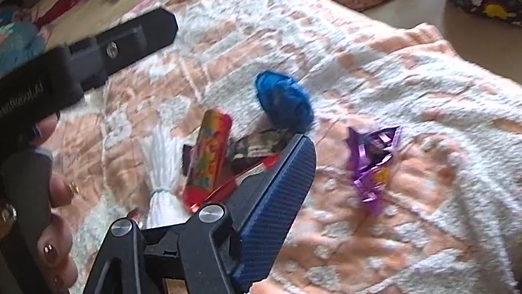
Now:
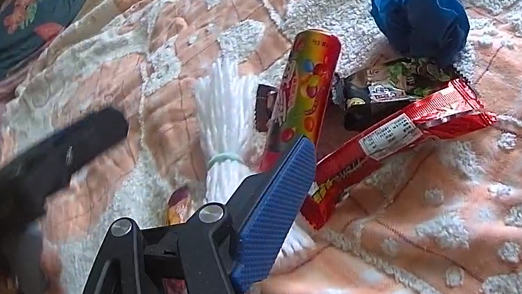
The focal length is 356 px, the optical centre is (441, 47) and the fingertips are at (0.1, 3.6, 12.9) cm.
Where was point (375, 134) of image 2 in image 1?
[244, 175]
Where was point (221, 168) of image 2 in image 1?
[158, 195]
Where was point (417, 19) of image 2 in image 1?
[278, 103]
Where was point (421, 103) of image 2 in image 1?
[272, 158]
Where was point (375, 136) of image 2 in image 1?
[244, 176]
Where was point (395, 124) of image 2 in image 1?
[256, 170]
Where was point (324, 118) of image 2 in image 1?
[221, 166]
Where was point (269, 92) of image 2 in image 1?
[190, 150]
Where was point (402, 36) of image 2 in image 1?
[273, 113]
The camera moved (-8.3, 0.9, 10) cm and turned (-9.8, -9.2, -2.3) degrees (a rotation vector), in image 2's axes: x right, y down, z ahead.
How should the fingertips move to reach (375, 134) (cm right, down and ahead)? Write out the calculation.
Same point in image 1: (244, 175)
Lens distortion: too large to triangulate
Estimated depth ≈ 16.2 cm
Right of the camera ≈ -3.1 cm
Down from the camera ≈ 4.1 cm
From the fingertips = (right, down, depth) - fingertips = (-3.1, 4.1, 16.2) - (0.1, 3.6, 12.9) = (-3.2, 0.5, 3.3) cm
Between the fingers? no
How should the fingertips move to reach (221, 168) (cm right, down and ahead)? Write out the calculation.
Same point in image 1: (158, 195)
Lens distortion: too large to triangulate
Estimated depth ≈ 15.9 cm
Right of the camera ≈ -12.1 cm
Down from the camera ≈ 6.6 cm
From the fingertips = (right, down, depth) - fingertips = (-12.1, 6.6, 15.9) - (0.1, 3.6, 12.9) = (-12.2, 3.0, 3.0) cm
Between the fingers? no
